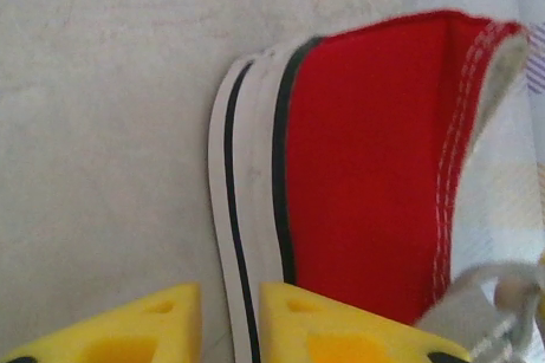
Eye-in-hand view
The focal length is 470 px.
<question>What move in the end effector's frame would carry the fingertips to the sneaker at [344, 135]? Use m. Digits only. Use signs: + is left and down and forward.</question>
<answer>(-0.027, -0.024, 0.029)</answer>
